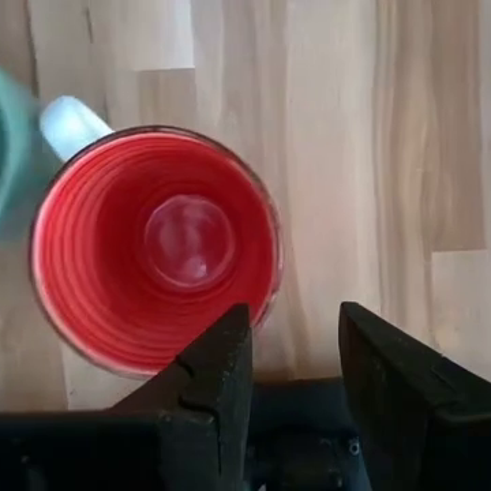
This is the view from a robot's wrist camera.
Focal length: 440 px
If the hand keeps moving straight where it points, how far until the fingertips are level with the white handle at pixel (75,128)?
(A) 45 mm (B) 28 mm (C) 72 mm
C
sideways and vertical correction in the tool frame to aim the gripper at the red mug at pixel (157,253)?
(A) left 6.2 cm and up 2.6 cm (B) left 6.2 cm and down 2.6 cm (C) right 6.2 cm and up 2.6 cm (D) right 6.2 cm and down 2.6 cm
B
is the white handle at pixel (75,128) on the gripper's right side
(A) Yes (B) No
B
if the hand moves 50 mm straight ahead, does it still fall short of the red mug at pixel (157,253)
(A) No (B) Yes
B
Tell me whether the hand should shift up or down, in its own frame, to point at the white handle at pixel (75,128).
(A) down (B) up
B
